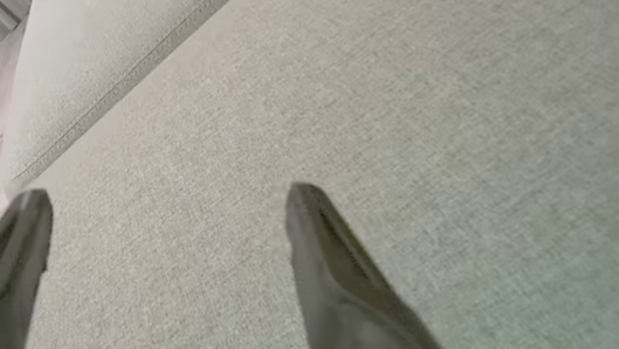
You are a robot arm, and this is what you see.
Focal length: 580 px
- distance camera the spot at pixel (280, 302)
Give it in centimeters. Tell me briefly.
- 20.4 cm or so.
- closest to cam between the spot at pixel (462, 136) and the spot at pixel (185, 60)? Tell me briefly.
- The spot at pixel (462, 136), it seems.
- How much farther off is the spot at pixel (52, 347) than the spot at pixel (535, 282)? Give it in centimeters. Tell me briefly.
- Approximately 8.4 cm.
